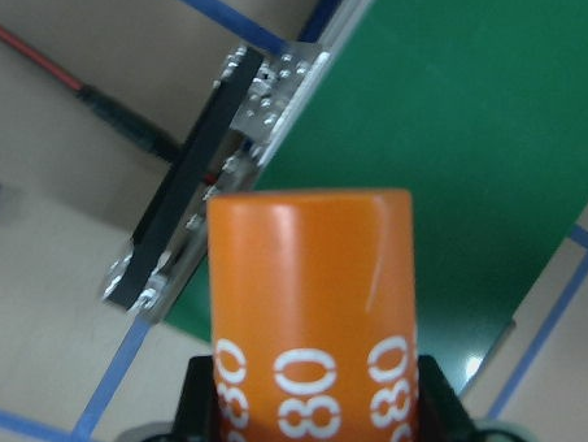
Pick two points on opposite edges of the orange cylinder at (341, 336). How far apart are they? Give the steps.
True span ≈ 4.4 cm
Edges: (214, 342), (416, 334)
Span in pixels = √((416 - 214)² + (342 - 334)²) = 202 px
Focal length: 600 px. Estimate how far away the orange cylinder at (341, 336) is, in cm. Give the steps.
Distance from the camera = focal length · true span / span in pixels = 600 · 4.4 / 202 = 13.1 cm
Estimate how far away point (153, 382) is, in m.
0.335
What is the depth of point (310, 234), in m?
0.120
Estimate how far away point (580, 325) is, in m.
0.398
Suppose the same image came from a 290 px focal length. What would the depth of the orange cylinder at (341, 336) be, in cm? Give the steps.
Distance from the camera = focal length · true span / span in pixels = 290 · 4.4 / 202 = 6.3 cm
